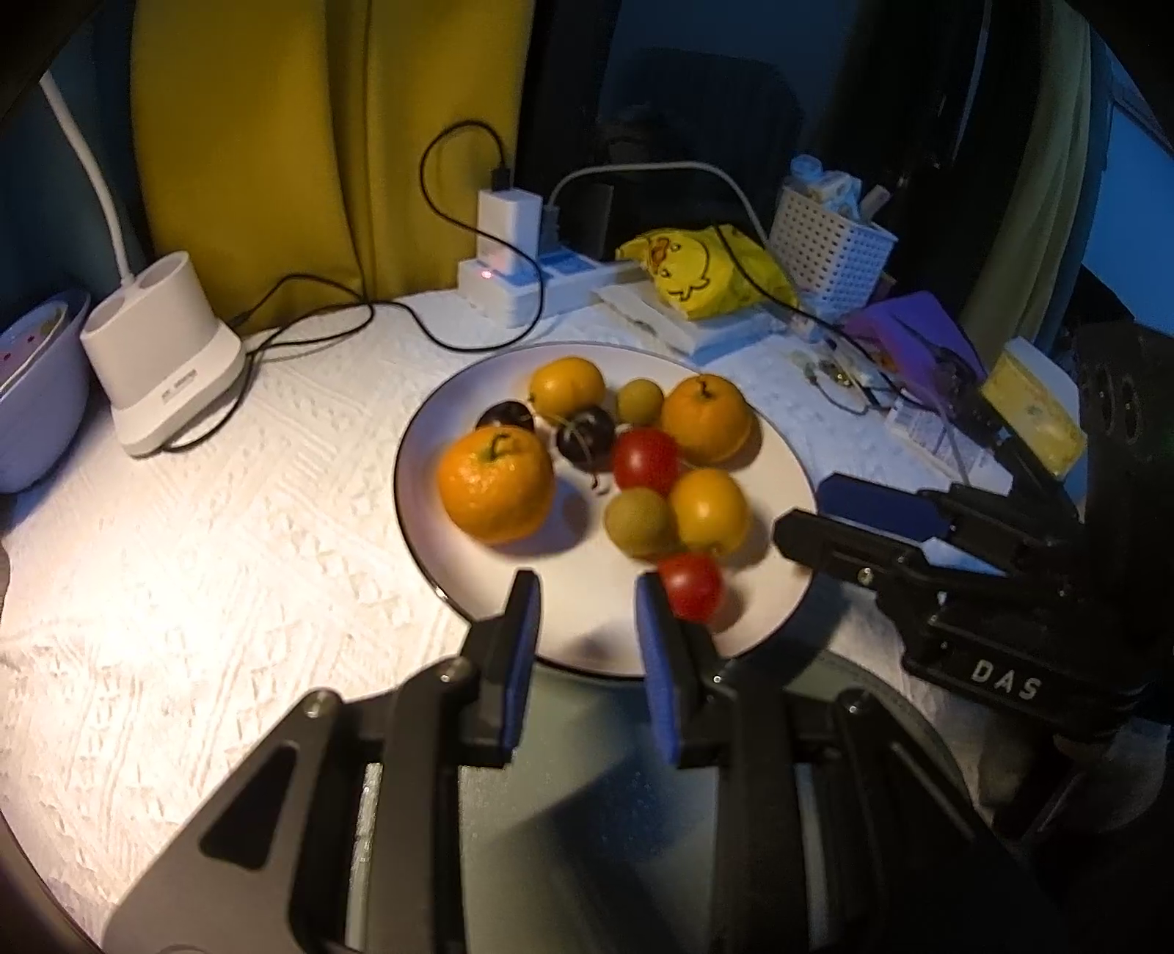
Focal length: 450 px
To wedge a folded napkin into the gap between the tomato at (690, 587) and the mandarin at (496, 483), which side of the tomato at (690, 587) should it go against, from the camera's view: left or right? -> Left.
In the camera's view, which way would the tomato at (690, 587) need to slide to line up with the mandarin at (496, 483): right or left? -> Left.
